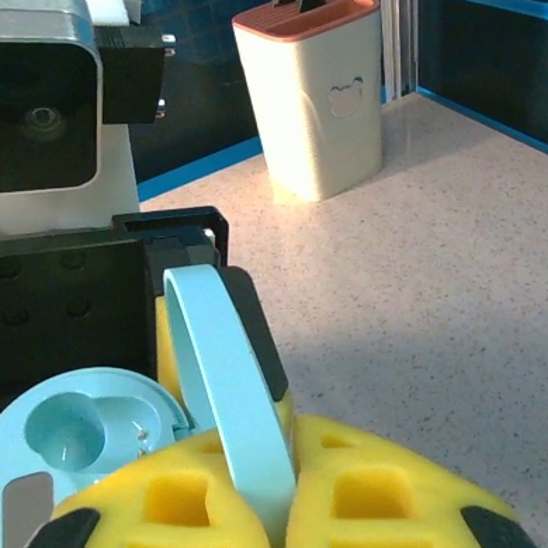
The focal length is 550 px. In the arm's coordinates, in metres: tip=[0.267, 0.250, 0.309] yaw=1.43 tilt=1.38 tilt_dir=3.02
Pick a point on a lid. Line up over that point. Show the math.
Lid: pixel (233, 392)
Going straight down, the gripper lands at: (278, 447)
Offset right in the image ≈ -0.003 m
Offset up in the image ≈ -0.007 m (measured in the arm's xy plane; from this camera angle, the point appears above the landing spot)
Image right, in the arm's axes = (cos(yaw), sin(yaw)) = (cos(1.43), sin(1.43)) = (0.140, 0.990)
Image up, in the arm's axes = (-sin(yaw), cos(yaw)) = (-0.990, 0.140)
Move = offset right · image right + offset up · image up = -0.003 · (0.140, 0.990) + (-0.007) · (-0.990, 0.140) = (0.007, -0.004) m
Goal = tip + move = (0.267, 0.250) + (0.007, -0.004) = (0.274, 0.246) m
Distance to move = √(0.007² + (-0.004)²) = 0.008 m
Lined up before moving (within 0.02 m)? 0.008 < 0.02, so yes
